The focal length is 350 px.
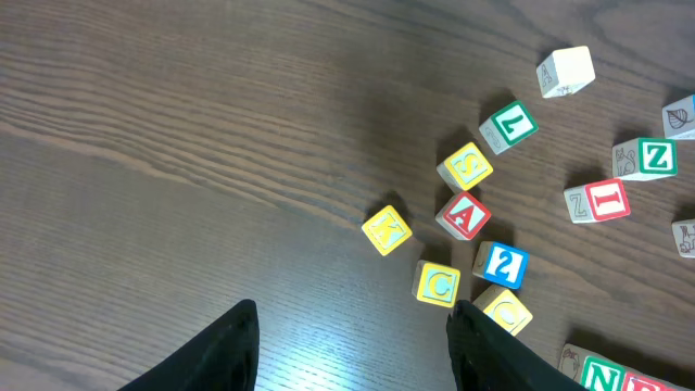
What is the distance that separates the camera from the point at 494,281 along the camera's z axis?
0.273 m

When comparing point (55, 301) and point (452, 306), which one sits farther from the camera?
point (55, 301)

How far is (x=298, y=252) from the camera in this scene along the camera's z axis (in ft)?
1.020

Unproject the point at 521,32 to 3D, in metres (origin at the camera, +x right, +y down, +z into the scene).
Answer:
(0.161, -0.153, 0.327)

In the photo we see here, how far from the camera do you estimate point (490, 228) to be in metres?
0.308

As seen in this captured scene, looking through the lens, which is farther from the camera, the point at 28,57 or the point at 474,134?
the point at 28,57

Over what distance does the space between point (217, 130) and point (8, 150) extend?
0.663 ft

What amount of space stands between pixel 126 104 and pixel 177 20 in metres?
0.096

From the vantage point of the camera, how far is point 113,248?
12.47 inches

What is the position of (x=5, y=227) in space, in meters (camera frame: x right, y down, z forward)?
(-0.317, 0.029, 0.322)

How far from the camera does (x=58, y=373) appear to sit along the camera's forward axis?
0.305 meters

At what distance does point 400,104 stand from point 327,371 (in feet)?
0.798

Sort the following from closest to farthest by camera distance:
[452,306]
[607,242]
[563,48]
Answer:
[452,306]
[607,242]
[563,48]

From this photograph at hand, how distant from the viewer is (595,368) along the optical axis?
26.2 cm

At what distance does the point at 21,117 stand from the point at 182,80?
0.525 feet

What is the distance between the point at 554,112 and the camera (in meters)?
0.318

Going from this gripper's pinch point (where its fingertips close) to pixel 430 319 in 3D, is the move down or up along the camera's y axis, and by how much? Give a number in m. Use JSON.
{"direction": "down", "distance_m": 0.072}

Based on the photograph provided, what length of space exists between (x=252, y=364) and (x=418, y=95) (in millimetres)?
283

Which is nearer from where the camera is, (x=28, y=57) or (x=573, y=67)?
(x=573, y=67)

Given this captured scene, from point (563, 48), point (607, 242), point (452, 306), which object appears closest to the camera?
point (452, 306)

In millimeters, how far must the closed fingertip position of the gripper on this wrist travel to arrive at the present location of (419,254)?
222

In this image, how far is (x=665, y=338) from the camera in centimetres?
29.3

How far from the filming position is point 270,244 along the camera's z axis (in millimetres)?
312

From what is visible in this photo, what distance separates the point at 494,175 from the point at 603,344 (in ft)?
0.551

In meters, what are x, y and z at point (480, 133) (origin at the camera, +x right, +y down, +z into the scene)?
(0.118, -0.057, 0.318)

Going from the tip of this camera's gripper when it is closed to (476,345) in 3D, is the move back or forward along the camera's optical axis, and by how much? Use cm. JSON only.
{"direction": "back", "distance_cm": 2.3}

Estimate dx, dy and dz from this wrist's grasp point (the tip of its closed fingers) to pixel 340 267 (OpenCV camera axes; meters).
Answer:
(-0.007, 0.029, 0.213)
